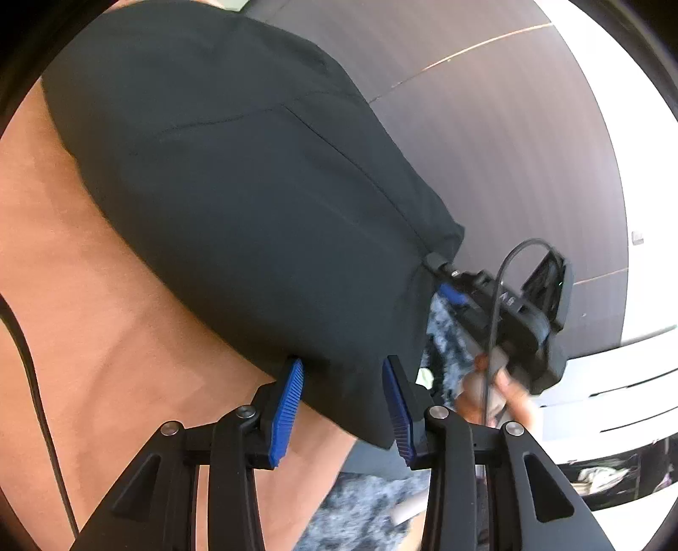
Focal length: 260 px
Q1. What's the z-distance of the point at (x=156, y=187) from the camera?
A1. 0.096 m or so.

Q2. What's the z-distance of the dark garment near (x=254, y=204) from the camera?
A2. 0.130 m or so.

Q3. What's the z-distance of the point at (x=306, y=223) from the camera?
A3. 0.153 m or so.

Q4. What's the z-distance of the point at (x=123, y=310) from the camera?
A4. 0.095 m or so.

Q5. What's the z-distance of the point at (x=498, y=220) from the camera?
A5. 1.038 m or so.

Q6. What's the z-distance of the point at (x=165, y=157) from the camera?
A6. 0.100 m or so.

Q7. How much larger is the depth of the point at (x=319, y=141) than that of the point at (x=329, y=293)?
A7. About 0.030 m.

